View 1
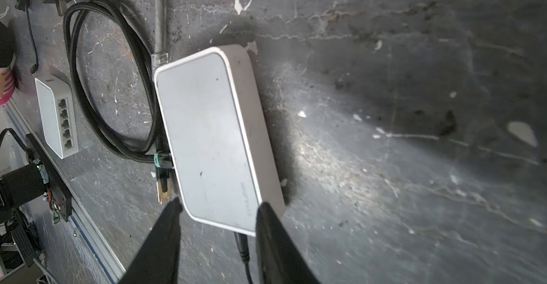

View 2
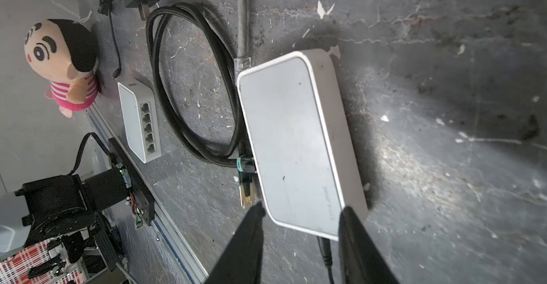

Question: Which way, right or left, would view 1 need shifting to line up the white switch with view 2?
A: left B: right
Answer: B

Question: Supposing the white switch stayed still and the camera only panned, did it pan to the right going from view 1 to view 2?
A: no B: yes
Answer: A

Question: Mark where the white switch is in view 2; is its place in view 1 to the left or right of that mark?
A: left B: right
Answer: A

